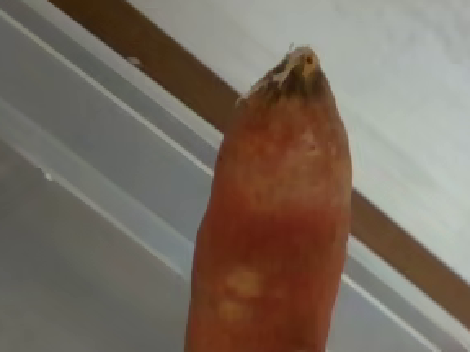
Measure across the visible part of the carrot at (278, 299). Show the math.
True span ≈ 2.2 cm
Opposite edges: (191, 287), (332, 307)
Span in the image = sqrt((332 - 191)^2 + (307 - 287)^2) = 142 px
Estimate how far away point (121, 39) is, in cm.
32.4
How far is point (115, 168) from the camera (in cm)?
25.3
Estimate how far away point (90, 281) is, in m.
0.256
